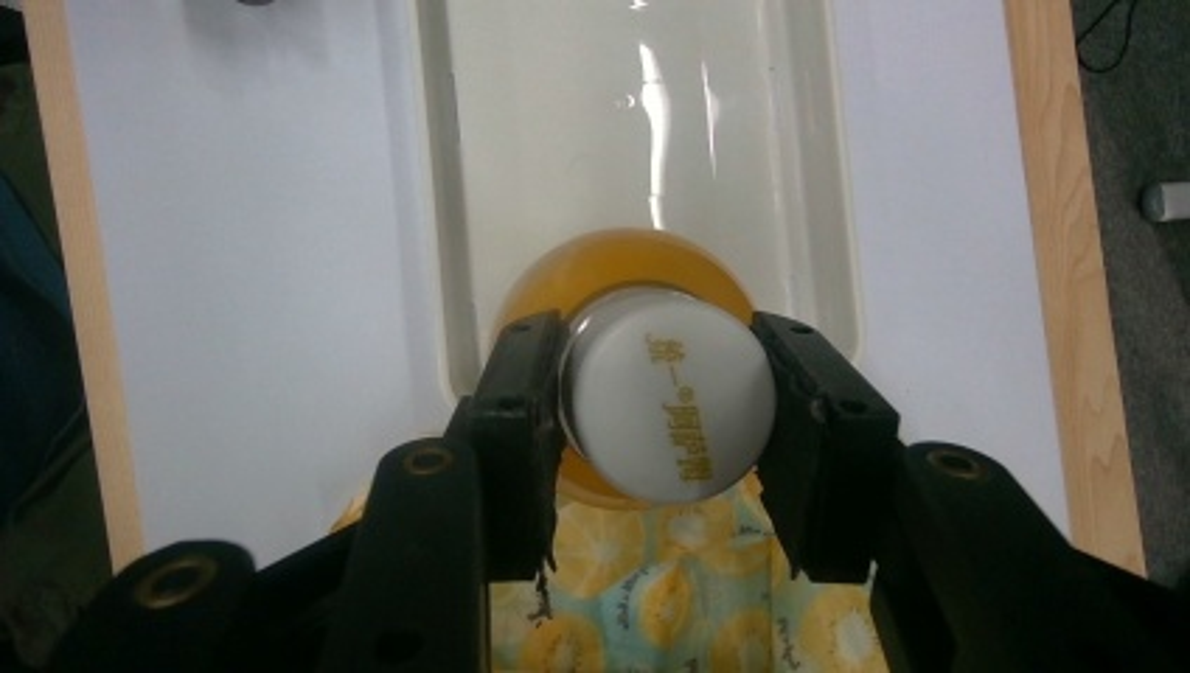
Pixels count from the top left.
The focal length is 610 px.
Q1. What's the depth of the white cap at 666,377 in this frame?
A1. 8.8 cm.

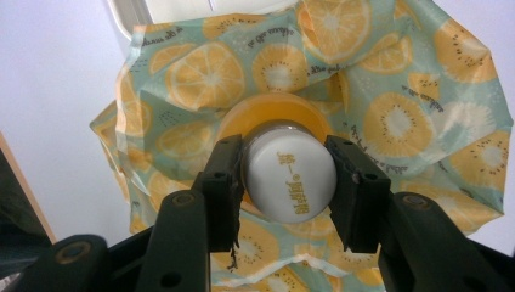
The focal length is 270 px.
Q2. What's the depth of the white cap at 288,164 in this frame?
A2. 8.7 cm.

